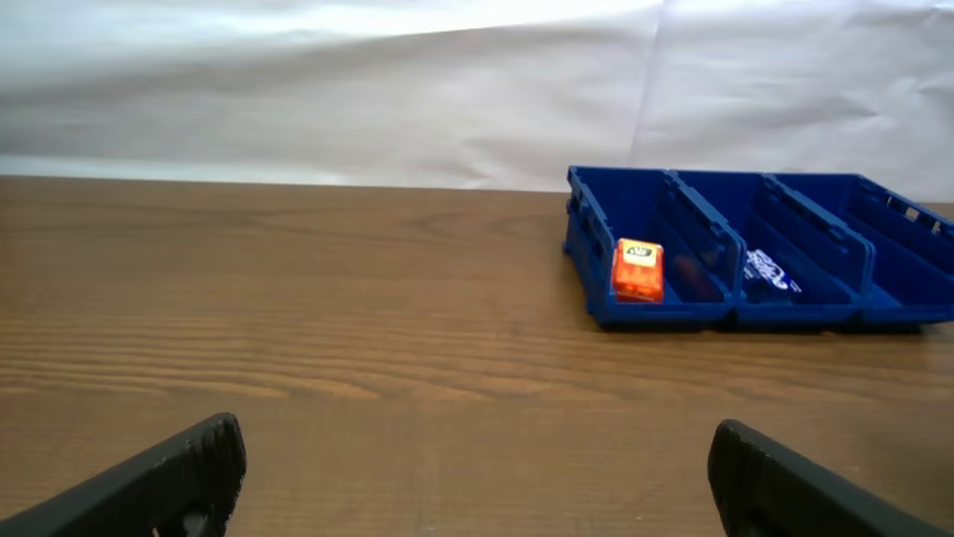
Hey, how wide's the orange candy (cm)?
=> 3.9 centimetres
